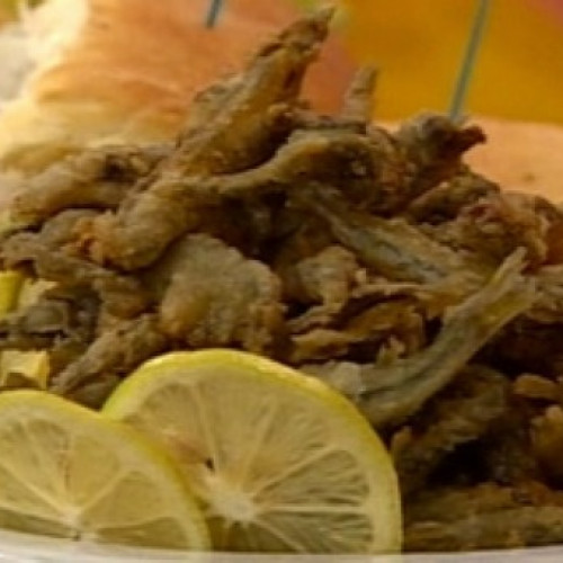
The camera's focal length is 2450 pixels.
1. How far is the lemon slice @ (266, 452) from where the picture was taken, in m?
0.424
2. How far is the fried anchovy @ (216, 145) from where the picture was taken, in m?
0.471
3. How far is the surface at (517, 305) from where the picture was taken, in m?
0.433
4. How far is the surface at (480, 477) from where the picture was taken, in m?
0.445
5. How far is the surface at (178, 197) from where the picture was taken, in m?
0.460
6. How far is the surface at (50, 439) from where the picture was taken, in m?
0.432
